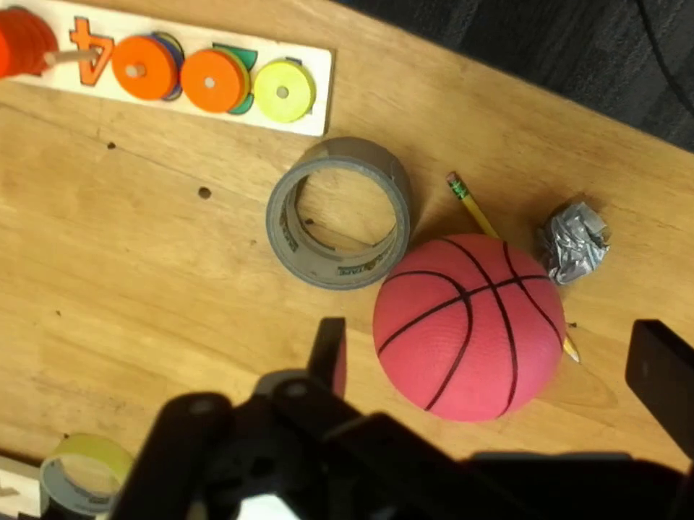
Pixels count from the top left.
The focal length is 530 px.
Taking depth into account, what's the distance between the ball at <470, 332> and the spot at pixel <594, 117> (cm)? 16.3 cm
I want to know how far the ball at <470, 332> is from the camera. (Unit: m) 0.276 m
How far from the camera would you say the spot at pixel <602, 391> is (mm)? 410 mm
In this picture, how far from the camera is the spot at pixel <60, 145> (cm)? 39.0 cm
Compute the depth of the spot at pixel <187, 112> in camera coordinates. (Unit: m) 0.360 m
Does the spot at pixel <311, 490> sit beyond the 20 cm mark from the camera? no
